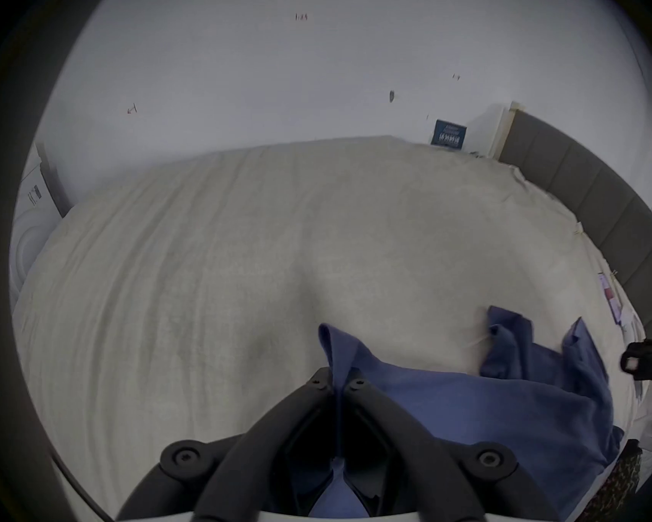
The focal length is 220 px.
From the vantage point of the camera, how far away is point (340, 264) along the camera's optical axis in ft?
0.908

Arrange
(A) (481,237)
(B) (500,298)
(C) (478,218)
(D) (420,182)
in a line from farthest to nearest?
(D) (420,182)
(C) (478,218)
(A) (481,237)
(B) (500,298)

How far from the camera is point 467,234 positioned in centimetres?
33.5

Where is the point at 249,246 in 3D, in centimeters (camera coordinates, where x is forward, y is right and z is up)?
(29.8, -10.9, 2.2)

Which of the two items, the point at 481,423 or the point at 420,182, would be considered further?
the point at 420,182

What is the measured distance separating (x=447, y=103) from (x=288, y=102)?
0.634 metres

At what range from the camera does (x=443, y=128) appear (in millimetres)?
732

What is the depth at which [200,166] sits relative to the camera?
21.31 inches

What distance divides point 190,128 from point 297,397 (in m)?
0.902

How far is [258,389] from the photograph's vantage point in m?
0.172

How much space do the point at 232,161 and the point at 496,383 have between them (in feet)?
2.358

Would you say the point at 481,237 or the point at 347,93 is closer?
the point at 481,237

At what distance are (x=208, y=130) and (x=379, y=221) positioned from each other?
723 millimetres

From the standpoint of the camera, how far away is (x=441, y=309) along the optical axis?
0.768 feet

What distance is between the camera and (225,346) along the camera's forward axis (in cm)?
19.8

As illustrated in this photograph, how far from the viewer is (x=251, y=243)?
30.0cm

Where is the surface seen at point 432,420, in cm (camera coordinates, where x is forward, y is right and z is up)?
(13.8, 9.0, -13.7)

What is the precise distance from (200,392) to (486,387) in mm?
283

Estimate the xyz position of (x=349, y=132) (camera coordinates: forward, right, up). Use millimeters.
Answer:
(730, 81, 491)

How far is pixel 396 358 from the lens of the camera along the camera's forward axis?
196mm

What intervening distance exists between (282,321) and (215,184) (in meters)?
0.388

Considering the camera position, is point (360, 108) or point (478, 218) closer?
point (478, 218)

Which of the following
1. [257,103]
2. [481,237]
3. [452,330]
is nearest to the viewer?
[452,330]
